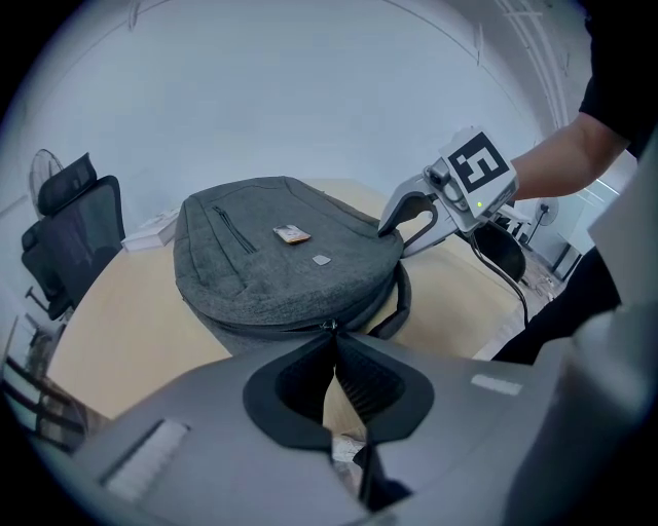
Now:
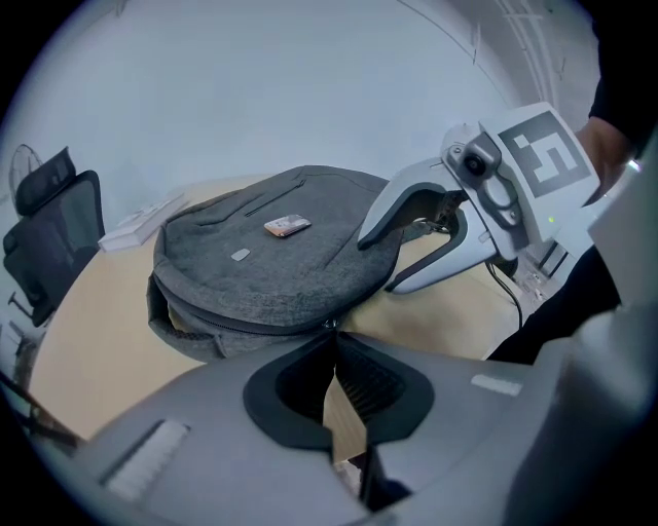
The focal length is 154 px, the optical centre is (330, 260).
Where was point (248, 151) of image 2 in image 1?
[262, 158]
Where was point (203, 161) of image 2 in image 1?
[219, 168]
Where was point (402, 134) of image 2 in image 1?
[411, 138]
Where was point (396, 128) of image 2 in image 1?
[404, 134]
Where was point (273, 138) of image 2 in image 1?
[286, 146]
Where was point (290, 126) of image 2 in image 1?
[302, 134]
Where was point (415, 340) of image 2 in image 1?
[415, 333]
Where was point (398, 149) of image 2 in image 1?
[407, 154]
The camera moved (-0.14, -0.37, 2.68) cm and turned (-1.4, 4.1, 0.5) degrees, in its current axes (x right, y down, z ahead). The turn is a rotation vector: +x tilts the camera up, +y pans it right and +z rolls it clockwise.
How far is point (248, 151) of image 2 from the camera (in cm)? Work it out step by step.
Match in image 1: (262, 158)
Lens distortion: too large to triangulate
Estimated depth ≈ 64.6 cm
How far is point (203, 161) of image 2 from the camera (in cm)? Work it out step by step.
Match in image 1: (219, 168)
Lens distortion: too large to triangulate
Estimated depth ≈ 58.5 cm
